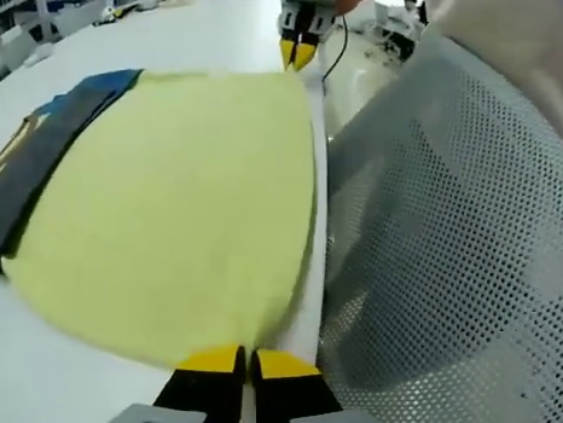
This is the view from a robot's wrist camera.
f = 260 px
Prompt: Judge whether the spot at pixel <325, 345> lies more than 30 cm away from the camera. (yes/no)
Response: No

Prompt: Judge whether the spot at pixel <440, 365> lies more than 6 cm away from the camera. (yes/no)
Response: Yes

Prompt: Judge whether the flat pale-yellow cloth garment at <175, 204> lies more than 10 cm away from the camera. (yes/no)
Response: Yes

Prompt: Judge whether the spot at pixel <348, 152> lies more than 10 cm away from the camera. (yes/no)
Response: Yes

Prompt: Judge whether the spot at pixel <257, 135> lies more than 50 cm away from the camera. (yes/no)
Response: No

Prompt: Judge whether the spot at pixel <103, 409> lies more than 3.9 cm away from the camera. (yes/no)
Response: Yes

